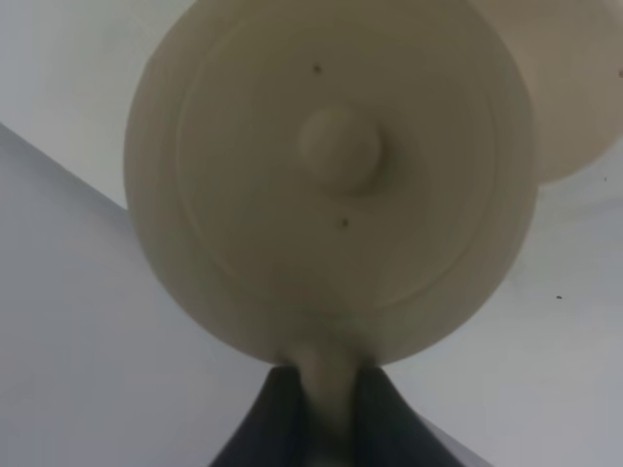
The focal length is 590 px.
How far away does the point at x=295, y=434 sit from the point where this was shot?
9.5 cm

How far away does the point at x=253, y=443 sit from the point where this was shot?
8.9 cm

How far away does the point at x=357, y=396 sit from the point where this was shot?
10.6 cm

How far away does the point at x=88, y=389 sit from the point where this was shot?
35.2 cm

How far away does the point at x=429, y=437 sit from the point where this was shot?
9.1 cm

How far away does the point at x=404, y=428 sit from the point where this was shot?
9.3 cm

